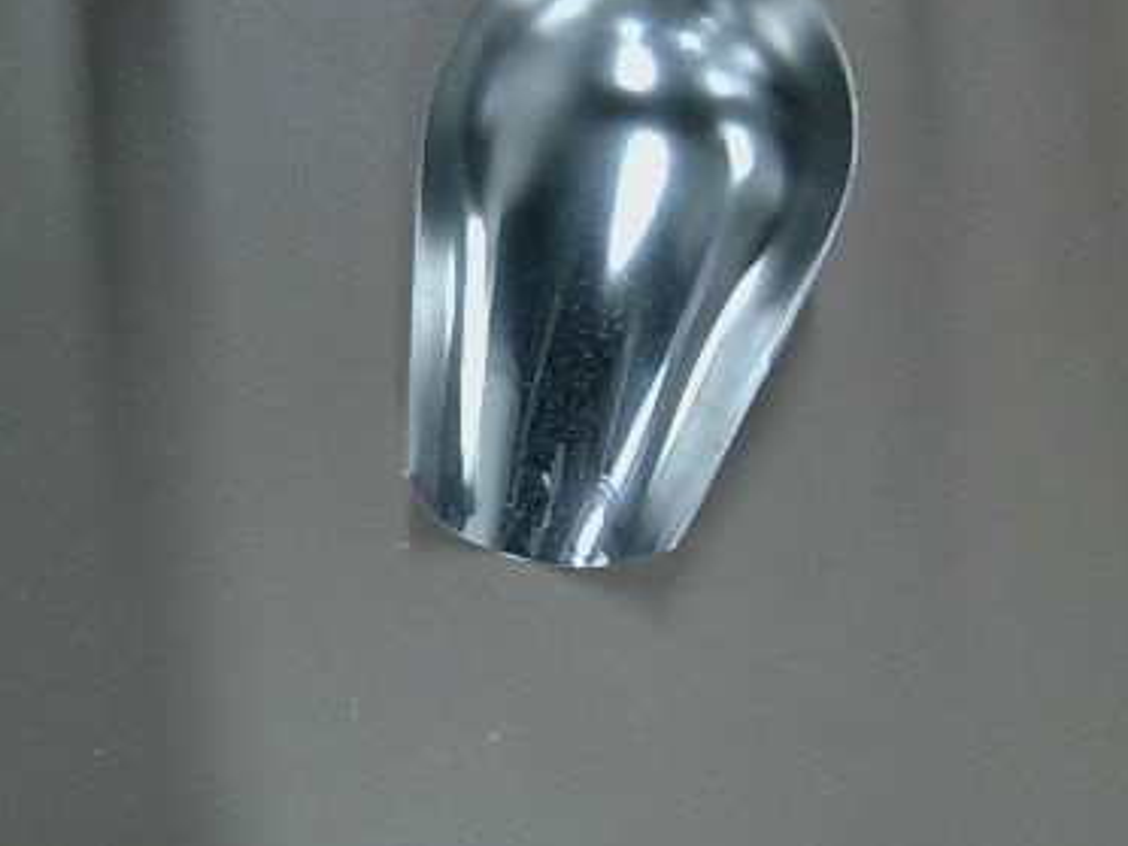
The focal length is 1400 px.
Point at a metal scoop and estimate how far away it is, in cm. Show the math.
Position in the image: (641, 116)
Edge pixels: (423, 200), (830, 237)
Size in pixels = √((830 - 423)² + (237 - 200)²) = 409 px
True size ≈ 9.4 cm
Depth = focal length · true size / size in pixels = 1400 · 9.4 / 409 = 32.2 cm
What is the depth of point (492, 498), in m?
0.340
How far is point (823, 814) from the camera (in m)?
0.359
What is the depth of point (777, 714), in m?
0.357
